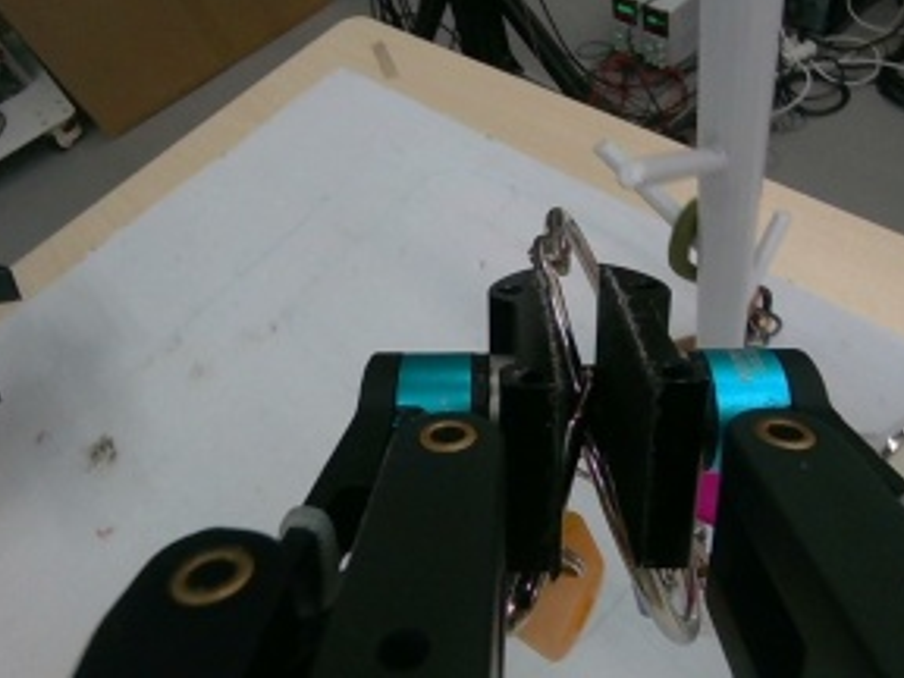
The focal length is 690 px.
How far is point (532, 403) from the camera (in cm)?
8.0
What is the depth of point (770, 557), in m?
0.06
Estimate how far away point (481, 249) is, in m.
0.46
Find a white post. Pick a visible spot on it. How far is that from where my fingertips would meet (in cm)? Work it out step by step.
Where the fingertips would meet: at (555, 340), depth ≈ 11.2 cm
White post: at (729, 105), depth ≈ 18.1 cm
Ahead = object depth − fingertip depth = 18.1 − 11.2 = 6.9 cm
Right of the fingertips ≈ 5.2 cm
Down from the fingertips ≈ -5.8 cm
Total distance = √(ahead² + right² + down²) = √(6.9² + 5.2² + (-5.8)²) = 10.4 cm
